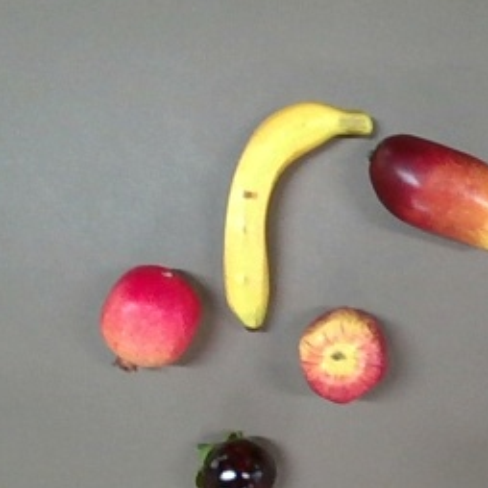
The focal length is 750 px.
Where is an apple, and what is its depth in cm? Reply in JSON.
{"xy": [342, 354], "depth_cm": 55.4}
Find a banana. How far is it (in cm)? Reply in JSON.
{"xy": [254, 212], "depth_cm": 57.8}
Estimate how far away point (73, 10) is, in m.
0.61
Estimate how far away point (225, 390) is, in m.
0.63
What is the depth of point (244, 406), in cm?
63.0
